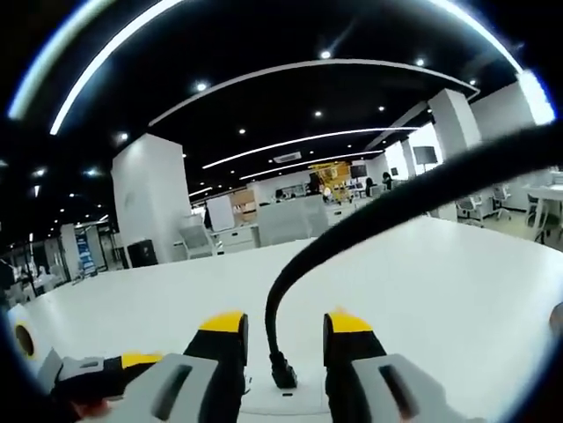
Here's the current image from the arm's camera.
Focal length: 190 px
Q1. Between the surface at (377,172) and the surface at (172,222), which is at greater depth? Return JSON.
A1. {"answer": "surface at (377,172)"}

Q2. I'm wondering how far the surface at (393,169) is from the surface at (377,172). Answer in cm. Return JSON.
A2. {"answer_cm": 57}

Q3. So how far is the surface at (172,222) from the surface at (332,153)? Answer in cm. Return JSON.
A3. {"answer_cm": 463}

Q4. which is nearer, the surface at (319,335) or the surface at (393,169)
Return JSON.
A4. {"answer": "surface at (319,335)"}

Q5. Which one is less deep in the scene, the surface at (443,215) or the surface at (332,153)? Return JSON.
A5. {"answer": "surface at (443,215)"}

